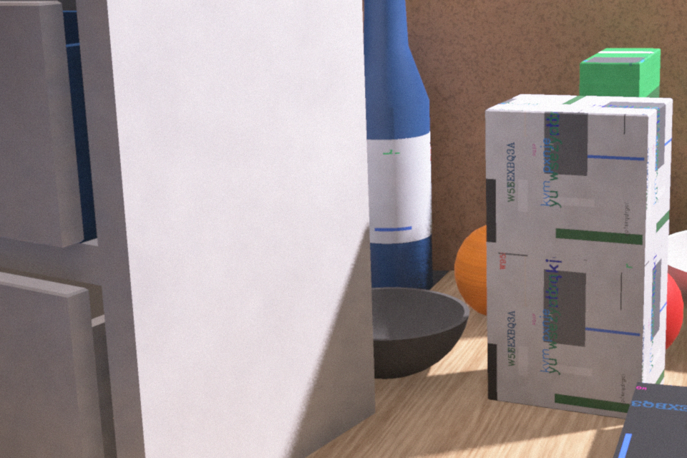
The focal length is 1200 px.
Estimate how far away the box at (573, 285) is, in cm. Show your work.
Actual size: about 17.1 cm
Opposite edges: (570, 411), (579, 96)
Size in pixels = sqrt((579 - 570)^2 + (411 - 96)^2) = 315 px
Depth = focal length * actual size / size in pixels = 1200 * 17.1 / 315 = 65.1 cm
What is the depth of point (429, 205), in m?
0.87
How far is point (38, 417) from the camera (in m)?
0.52
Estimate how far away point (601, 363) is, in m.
0.64
